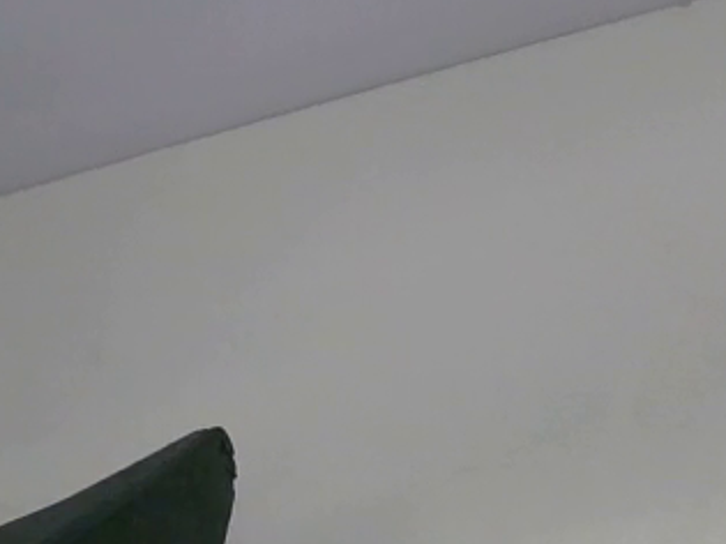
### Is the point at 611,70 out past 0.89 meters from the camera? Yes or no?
no

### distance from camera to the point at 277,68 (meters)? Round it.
about 0.56 meters

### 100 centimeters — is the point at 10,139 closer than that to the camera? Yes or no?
yes

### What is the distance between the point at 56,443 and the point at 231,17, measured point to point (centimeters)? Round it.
about 25 centimeters

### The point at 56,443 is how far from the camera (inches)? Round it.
about 20 inches

